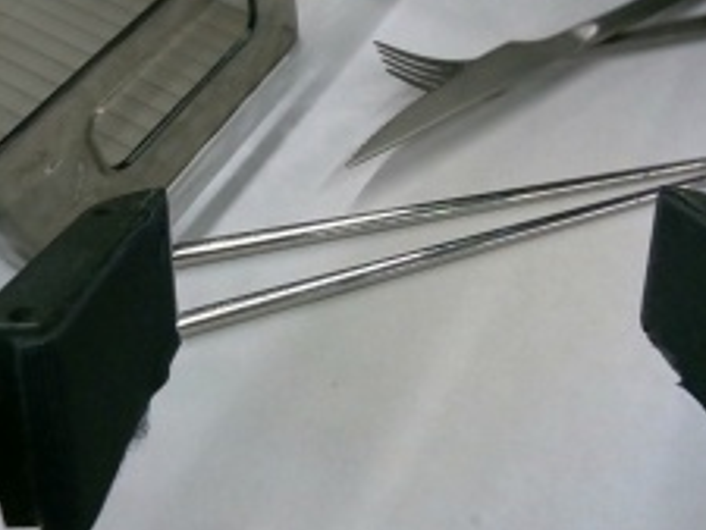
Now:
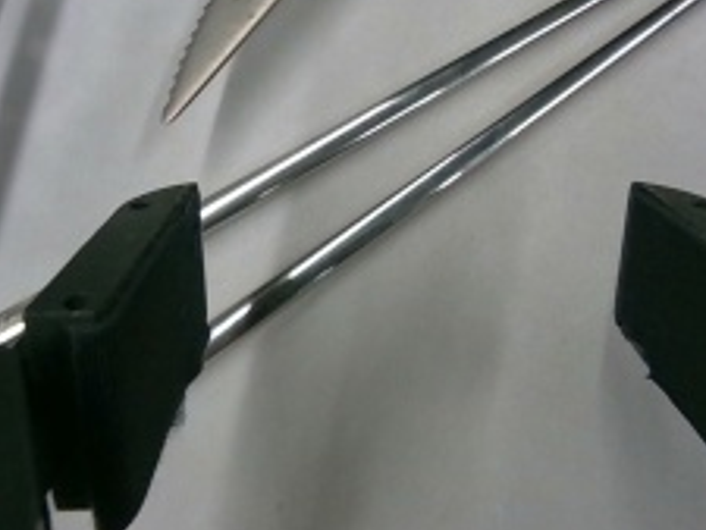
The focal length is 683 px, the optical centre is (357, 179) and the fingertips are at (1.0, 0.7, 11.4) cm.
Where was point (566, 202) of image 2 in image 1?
[540, 279]
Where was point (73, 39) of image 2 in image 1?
[304, 131]
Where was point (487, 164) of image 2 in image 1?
[493, 248]
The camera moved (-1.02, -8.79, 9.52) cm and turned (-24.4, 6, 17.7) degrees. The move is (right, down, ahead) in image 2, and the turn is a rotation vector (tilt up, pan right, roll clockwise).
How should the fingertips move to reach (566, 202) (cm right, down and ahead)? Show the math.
In image 1: (540, 279)
Lens distortion: small
Without the rotation = (540, 279) rotated by (24.4, -6, -17.7) degrees = (448, -64)
Parallax in y = -64 - 202 = -266 px
Pixels from centre = -64 - 179 = -243 px
Depth = (focal length * move down - pixels from centre * move ahead) / parallax = (683 * (-8.79) - (-243) * 9.52) / (-266) = (-6003.57 - (-2313.36)) / (-266) = -3690.21 / (-266) = 13.9 cm
Right of the camera = (x - centre x) * depth / focal length = (566 - 357) * 13.9 / 683 = 4.3 cm
Down from the camera = (y - centre y) * depth / focal length = (202 - 179) * 13.9 / 683 = 0.5 cm
Offset = (right, down, depth) - fingertips = (4.3, 0.5, 13.9) - (1.0, 0.7, 11.4) = (3.3, -0.2, 2.5) cm
Between the fingers? no
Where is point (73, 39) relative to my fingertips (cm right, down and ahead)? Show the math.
In image 1: (304, 131)
Lens distortion: small
Without the rotation = (304, 131) rotated by (24.4, -6, -17.7) degrees = (156, -154)
Parallax in y = -154 - 39 = -193 px
Pixels from centre = -154 - 179 = -333 px
Depth = (focal length * move down - pixels from centre * move ahead) / parallax = (683 * (-8.79) - (-333) * 9.52) / (-193) = (-6003.57 - (-3170.16)) / (-193) = -2833.41 / (-193) = 14.7 cm
Right of the camera = (x - centre x) * depth / focal length = (73 - 357) * 14.7 / 683 = -6.1 cm
Down from the camera = (y - centre y) * depth / focal length = (39 - 179) * 14.7 / 683 = -3.0 cm
Offset = (right, down, depth) - fingertips = (-6.1, -3.0, 14.7) - (1.0, 0.7, 11.4) = (-7.1, -3.7, 3.3) cm
Between the fingers? no
